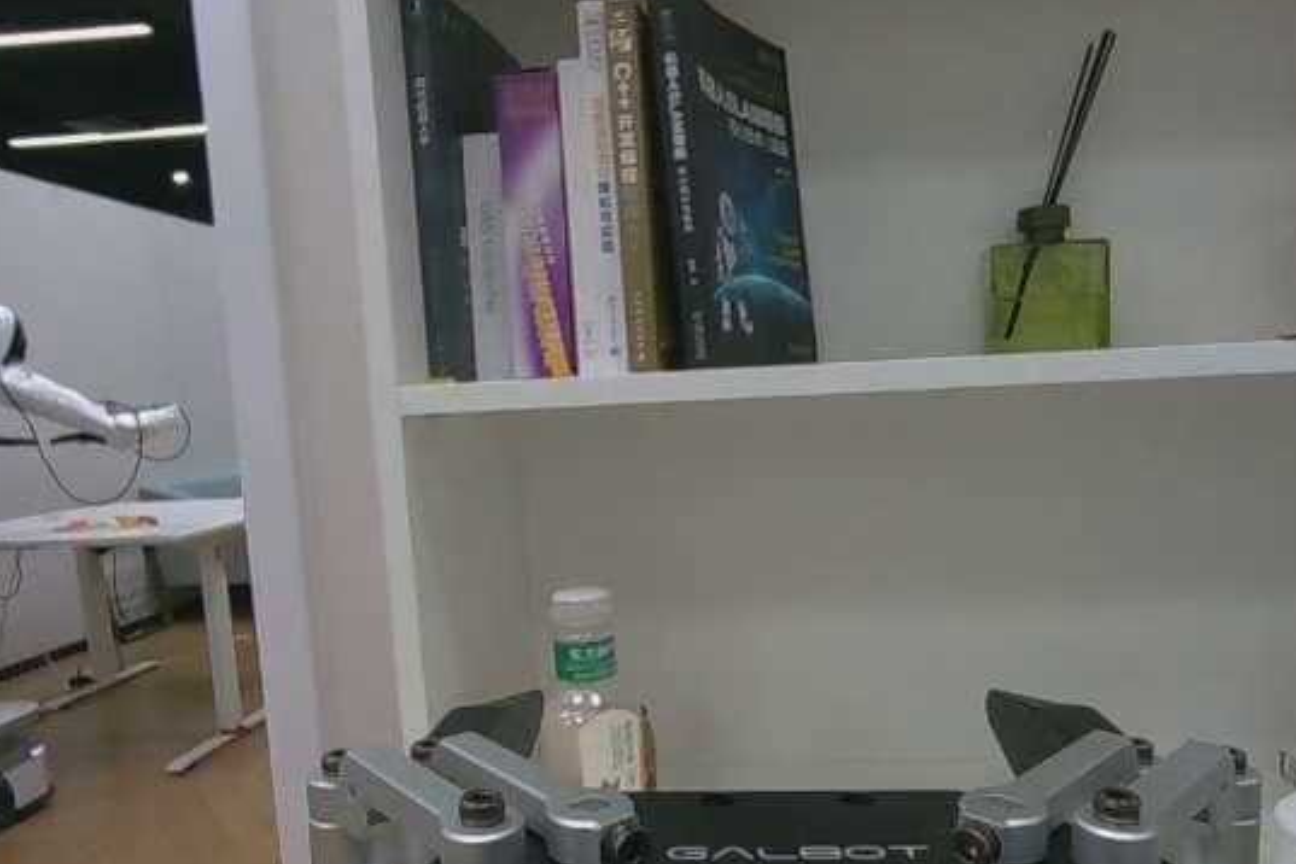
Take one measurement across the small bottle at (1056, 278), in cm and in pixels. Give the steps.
Real size ≈ 9.1 cm
Edges: (990, 278), (1108, 278)
Apparent size = 1108 - 990 = 118 px
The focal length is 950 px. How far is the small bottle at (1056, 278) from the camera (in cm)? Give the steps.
Distance = focal length · real size / apparent size = 950 · 9.1 / 118 = 73.3 cm
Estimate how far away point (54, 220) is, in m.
4.51
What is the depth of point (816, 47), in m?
0.77
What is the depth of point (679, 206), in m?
0.61
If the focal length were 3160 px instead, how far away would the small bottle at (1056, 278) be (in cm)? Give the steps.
Distance = focal length · real size / apparent size = 3160 · 9.1 / 118 = 243.7 cm
